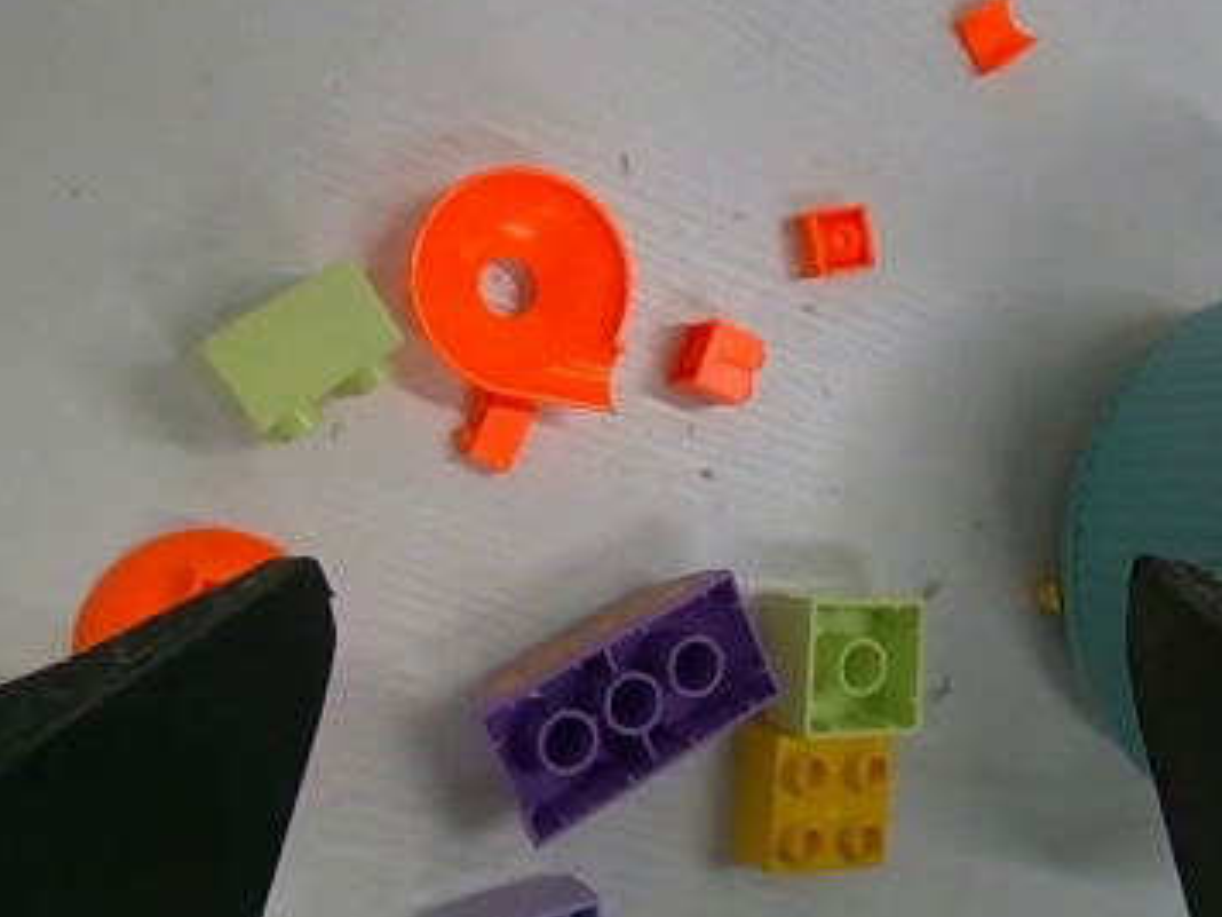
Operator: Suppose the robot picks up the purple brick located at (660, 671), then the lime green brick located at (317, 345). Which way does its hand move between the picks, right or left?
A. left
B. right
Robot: A.
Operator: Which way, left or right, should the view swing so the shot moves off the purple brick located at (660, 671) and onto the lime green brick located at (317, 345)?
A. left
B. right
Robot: A.
